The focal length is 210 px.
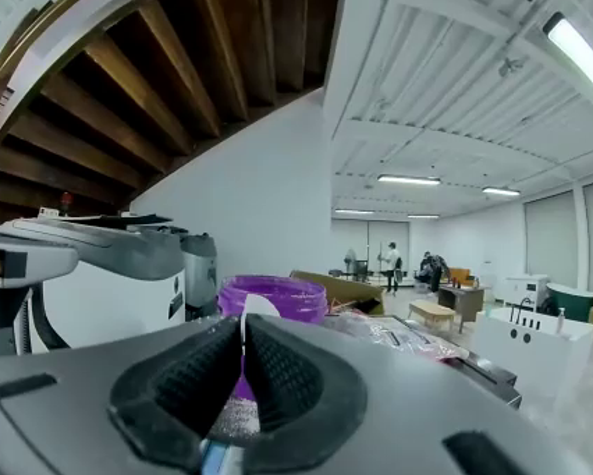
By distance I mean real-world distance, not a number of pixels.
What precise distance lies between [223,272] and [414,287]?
16.773ft

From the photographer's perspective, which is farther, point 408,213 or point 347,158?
point 408,213

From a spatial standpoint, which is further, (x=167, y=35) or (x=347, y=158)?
(x=347, y=158)

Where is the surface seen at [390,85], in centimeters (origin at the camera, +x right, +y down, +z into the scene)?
(97.3, -139.8, 170.6)

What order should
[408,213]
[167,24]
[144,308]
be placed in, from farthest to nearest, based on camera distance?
[408,213] → [167,24] → [144,308]

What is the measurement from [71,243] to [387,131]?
9.888 feet

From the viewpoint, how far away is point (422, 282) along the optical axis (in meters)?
5.026

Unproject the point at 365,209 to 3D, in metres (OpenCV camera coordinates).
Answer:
(1.490, -0.576, 4.541)

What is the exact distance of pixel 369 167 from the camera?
3592 mm

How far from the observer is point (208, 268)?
118.5cm

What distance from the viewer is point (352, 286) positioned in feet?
4.053

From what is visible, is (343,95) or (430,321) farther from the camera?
(430,321)

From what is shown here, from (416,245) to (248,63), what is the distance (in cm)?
512.5

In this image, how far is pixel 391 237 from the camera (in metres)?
5.071

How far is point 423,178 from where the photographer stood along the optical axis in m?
3.224

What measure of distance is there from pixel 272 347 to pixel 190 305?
1.140 meters

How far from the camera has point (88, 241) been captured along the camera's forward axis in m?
0.337

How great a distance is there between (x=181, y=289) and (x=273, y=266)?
1.055 m

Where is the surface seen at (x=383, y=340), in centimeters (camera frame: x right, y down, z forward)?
(15.5, 17.7, 35.2)

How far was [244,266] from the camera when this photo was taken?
1.653 m

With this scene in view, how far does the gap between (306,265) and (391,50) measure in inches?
74.05

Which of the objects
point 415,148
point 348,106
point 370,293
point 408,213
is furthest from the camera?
point 408,213

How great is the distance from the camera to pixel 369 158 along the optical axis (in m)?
3.261
